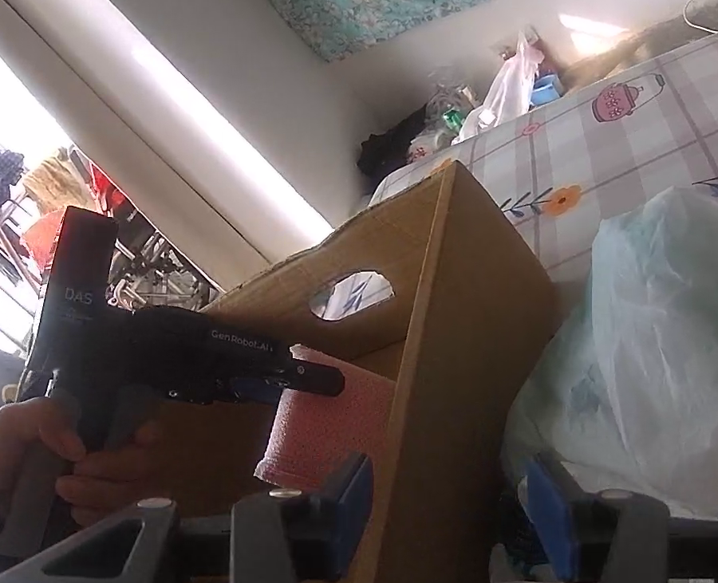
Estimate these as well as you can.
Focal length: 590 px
How far does the box seen at (479, 288) lie from the point of view of this shot?
(A) 0.172 m
(B) 0.305 m

B

How far does the spot at (493, 455) lie from the point of view of this shot?
(A) 0.131 m
(B) 0.257 m
(C) 0.067 m

B

How far does the spot at (185, 6) lie from the point of view of this shot?
(A) 1.014 m
(B) 1.588 m

B

How far does the spot at (629, 230) lie from the point of view of this shot?
(A) 0.352 m
(B) 0.225 m
(C) 0.860 m
(D) 0.550 m

B

How far does the spot at (577, 459) lie from the point of view of this shot?
(A) 0.050 m
(B) 0.097 m
(C) 0.375 m
(D) 0.191 m

D

How far does the spot at (181, 456) lie from the point of view of this shot?
(A) 0.826 m
(B) 0.440 m
(C) 1.547 m
(D) 0.235 m

B

Estimate how far the spot at (493, 455) lies from the spot at (629, 230) in the physical scene.
(A) 0.116 m
(B) 0.183 m

A

